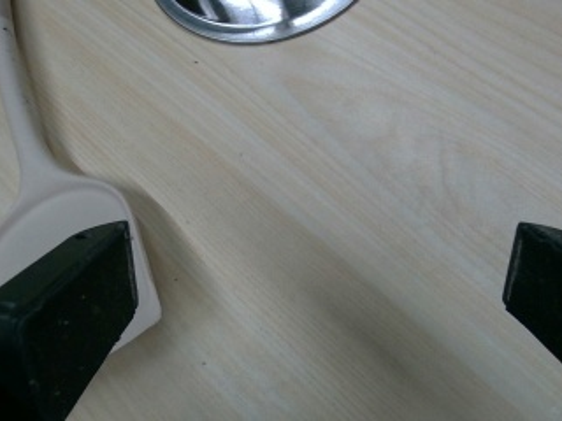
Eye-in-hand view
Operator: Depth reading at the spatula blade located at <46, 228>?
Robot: 19.4 cm from the camera.
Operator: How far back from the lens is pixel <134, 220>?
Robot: 18.7 cm from the camera.
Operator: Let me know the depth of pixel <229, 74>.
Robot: About 20.5 cm.
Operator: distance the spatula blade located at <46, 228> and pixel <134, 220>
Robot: About 4.8 cm.
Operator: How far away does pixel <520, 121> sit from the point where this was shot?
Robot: Around 17.4 cm.
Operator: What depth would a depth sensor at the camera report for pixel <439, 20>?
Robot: It's about 19.1 cm away.
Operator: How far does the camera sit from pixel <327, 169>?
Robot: 18.4 cm from the camera.
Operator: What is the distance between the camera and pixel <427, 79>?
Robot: It's 18.6 cm away.
